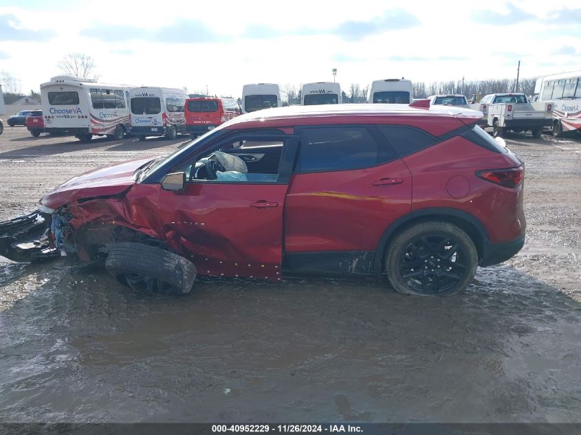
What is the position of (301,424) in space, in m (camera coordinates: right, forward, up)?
(0.07, 2.80, -1.30)

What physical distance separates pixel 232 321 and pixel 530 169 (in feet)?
34.7

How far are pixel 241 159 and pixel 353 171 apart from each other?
1684 millimetres

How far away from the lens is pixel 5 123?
148ft

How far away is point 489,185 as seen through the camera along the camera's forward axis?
4117 millimetres

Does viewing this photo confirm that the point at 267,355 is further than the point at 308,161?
No

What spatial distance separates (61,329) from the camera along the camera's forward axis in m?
3.95

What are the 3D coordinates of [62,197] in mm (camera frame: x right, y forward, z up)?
(-2311, 4527, 202)

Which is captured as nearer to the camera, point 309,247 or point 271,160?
point 309,247

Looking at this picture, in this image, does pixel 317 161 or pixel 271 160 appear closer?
pixel 317 161

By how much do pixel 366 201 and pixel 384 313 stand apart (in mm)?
1045

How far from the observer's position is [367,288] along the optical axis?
4625mm

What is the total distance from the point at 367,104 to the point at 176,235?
2.79 meters

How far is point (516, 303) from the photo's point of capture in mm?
4254

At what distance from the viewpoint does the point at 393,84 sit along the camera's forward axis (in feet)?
66.4

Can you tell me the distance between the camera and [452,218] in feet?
13.9

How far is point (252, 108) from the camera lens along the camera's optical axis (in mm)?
21812

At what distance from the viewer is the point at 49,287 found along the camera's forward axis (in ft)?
15.7

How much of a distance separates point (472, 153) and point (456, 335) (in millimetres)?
1683

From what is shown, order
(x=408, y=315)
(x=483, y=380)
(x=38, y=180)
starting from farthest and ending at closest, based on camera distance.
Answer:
(x=38, y=180), (x=408, y=315), (x=483, y=380)

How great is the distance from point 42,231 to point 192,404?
12.1 feet

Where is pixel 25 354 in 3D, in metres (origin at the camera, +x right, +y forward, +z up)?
(-2.13, 3.60, -1.10)

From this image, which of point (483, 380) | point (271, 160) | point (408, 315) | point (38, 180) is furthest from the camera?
point (38, 180)
